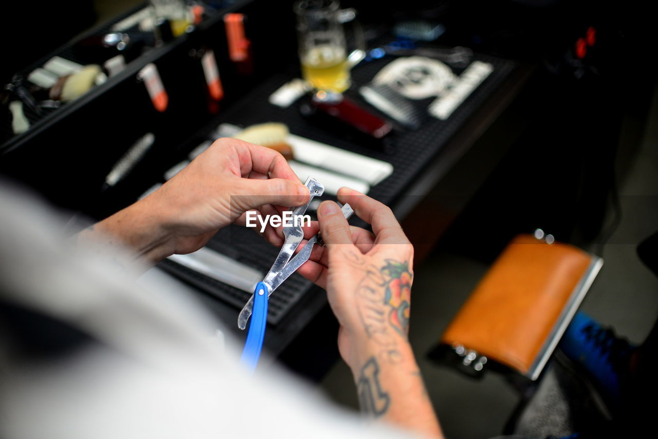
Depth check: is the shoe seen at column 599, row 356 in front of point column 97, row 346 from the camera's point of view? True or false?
false

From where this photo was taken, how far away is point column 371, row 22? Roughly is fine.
~173cm

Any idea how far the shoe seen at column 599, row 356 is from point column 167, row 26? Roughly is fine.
~106cm

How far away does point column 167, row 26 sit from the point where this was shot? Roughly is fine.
~125cm

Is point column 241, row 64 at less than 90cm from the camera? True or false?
false

